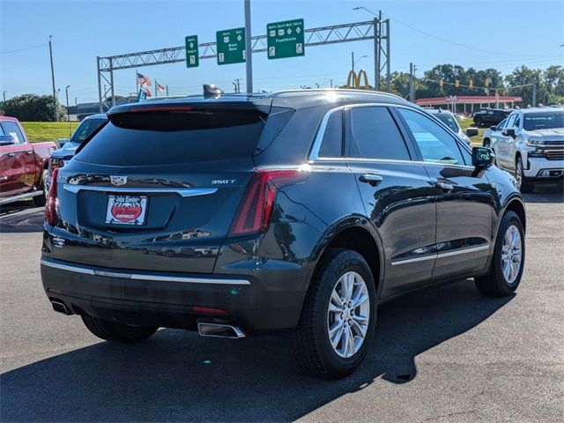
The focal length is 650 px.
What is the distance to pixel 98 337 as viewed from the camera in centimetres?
520

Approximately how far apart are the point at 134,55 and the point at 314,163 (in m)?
44.7

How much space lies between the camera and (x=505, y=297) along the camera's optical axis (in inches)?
249

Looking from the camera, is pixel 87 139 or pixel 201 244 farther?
pixel 87 139

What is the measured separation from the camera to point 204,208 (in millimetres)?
3730

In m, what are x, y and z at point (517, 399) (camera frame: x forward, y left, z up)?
(3.89, -1.40, -1.12)

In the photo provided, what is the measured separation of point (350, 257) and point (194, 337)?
167 cm

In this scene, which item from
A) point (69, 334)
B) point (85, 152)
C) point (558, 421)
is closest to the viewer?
point (558, 421)

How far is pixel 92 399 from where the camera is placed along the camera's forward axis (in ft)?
13.0

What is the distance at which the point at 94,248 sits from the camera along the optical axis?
398cm

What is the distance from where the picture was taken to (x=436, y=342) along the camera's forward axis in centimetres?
497

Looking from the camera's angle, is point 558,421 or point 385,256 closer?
point 558,421

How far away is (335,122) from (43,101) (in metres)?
81.3

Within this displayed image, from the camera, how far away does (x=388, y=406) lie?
380cm

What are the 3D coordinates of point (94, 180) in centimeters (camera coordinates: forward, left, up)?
(407, 117, 19)

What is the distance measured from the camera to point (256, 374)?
4.35m

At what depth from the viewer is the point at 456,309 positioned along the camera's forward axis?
591 cm

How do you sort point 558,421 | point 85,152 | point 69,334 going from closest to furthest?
point 558,421, point 85,152, point 69,334

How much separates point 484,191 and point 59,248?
369 centimetres

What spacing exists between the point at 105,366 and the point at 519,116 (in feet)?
48.5

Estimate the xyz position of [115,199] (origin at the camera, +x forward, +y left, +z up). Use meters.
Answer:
(3.96, 1.01, 0.07)

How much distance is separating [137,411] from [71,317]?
7.38ft

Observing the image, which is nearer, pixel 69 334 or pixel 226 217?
pixel 226 217
